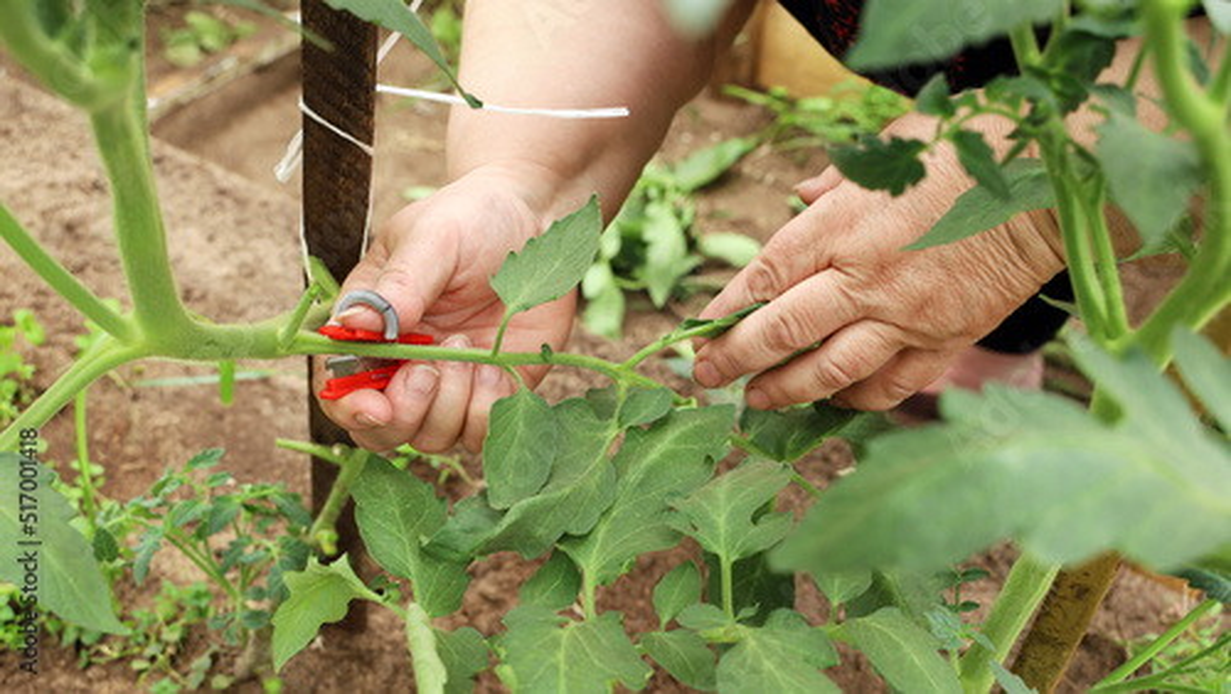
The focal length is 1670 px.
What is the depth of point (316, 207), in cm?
77.8
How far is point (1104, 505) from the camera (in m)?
0.440
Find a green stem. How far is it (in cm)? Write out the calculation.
Location: (84, 466)
Edges: (80, 392), (92, 537)
Size in the image = sqrt((92 - 80)**2 + (537 - 392)**2) = 145 px
Actual size ~ 7.2 cm
Distance = focal length * actual size / size in the image = 1670 * 7.2 / 145 = 82.9 cm
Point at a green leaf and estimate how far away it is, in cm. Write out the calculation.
Location: (651, 488)
Edges: (587, 574), (715, 407)
Size in the image = sqrt((715 - 587)**2 + (574 - 407)**2) = 210 px
Actual size ~ 8.6 cm
Distance = focal length * actual size / size in the image = 1670 * 8.6 / 210 = 68.4 cm
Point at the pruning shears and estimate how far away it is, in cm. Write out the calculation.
Location: (365, 365)
Edges: (336, 399), (387, 301)
Size in the image = sqrt((387 - 336)**2 + (399 - 301)**2) = 110 px
Actual size ~ 5.0 cm
Distance = focal length * actual size / size in the image = 1670 * 5.0 / 110 = 75.9 cm
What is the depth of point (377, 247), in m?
0.799
